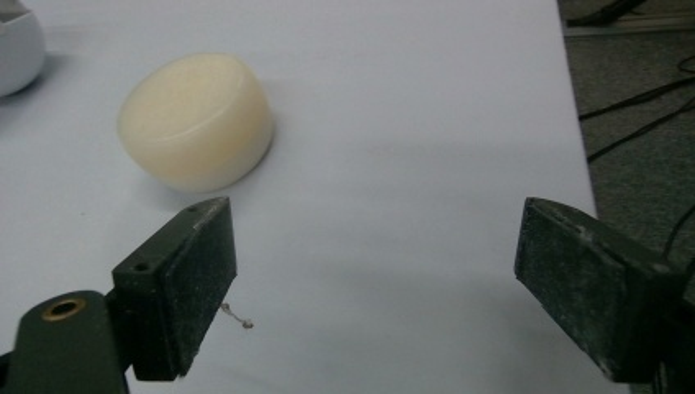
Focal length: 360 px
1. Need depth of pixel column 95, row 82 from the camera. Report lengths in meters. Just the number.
0.249
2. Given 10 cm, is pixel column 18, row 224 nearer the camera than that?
no
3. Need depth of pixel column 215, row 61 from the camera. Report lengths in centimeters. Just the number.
16.2
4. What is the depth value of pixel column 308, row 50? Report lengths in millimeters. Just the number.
210
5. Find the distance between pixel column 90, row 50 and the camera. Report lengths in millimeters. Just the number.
280
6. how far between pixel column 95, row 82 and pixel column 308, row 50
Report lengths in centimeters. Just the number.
15.9
